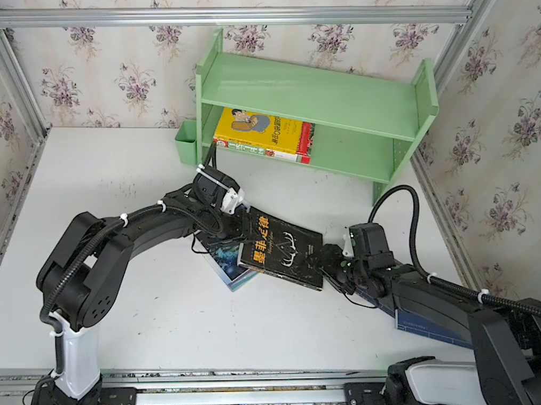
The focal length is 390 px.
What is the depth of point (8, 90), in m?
1.095
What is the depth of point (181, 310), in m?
0.869
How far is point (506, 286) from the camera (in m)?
0.905
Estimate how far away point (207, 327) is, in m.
0.847
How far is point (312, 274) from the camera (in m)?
0.915
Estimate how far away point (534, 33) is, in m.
0.837
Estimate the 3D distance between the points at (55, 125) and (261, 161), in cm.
68.8
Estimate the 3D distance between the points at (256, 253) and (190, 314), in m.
0.196
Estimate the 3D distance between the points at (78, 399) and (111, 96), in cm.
82.8
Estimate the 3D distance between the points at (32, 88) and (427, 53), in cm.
114.6
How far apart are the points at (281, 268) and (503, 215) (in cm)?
54.0
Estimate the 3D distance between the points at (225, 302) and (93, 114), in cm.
71.5
